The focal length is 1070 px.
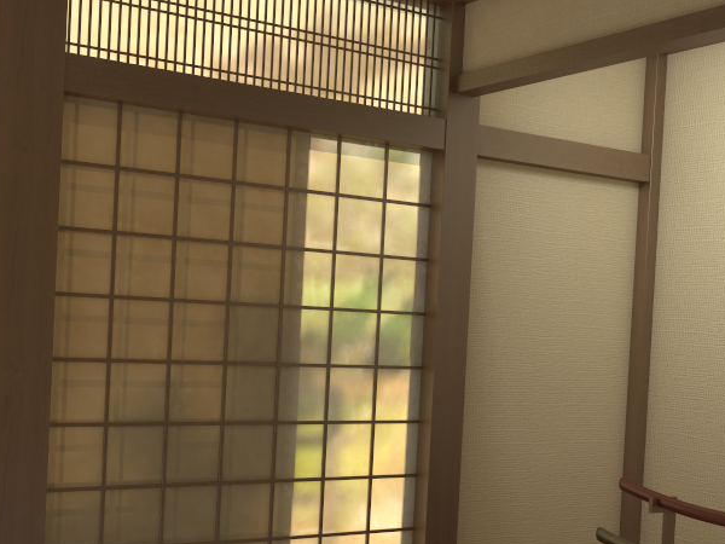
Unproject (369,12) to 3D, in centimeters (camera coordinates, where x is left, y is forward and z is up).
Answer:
(-3, 484, 114)

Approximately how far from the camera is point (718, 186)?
547 cm

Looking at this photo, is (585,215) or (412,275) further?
(585,215)

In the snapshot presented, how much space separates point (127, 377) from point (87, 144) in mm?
915

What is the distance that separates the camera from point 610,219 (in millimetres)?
5663

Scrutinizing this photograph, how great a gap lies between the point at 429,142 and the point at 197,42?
3.81 ft

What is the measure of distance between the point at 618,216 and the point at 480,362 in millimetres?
1170

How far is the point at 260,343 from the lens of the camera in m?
4.50

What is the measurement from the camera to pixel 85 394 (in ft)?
13.3

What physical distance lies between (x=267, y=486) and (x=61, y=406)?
3.24 ft

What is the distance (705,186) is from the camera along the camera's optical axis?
553 centimetres

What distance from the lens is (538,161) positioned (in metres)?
5.29

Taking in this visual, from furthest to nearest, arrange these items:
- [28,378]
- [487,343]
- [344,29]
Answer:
[487,343]
[344,29]
[28,378]

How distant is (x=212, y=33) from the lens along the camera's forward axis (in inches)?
173

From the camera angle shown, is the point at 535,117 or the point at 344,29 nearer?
the point at 344,29

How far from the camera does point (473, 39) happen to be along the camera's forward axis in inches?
196

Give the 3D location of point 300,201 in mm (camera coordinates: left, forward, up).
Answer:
(269, 4623, 302)

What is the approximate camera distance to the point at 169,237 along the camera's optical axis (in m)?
4.27

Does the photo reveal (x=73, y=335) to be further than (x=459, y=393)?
No

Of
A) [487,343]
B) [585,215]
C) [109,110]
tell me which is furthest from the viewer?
[585,215]

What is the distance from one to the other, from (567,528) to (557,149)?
192 cm

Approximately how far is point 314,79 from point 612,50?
48.9 inches

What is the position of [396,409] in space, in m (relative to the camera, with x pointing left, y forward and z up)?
(-0.16, 4.90, -0.63)
